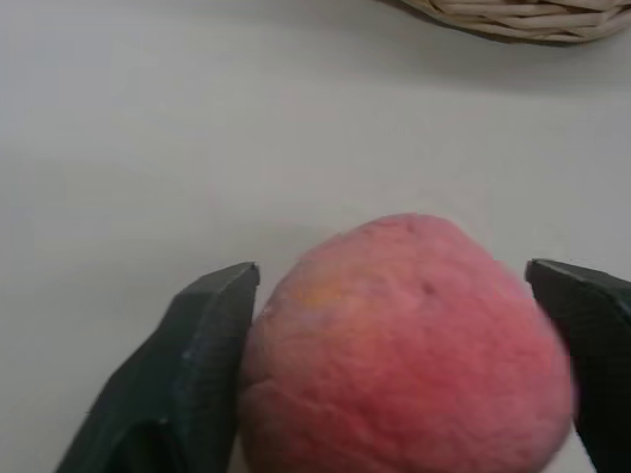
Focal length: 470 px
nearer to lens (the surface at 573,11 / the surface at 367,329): surface at 367,329
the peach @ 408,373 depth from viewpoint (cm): 6.0
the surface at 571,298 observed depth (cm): 7.9
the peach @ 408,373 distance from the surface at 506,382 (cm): 1.4
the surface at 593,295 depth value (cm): 7.3
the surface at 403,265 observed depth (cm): 7.3
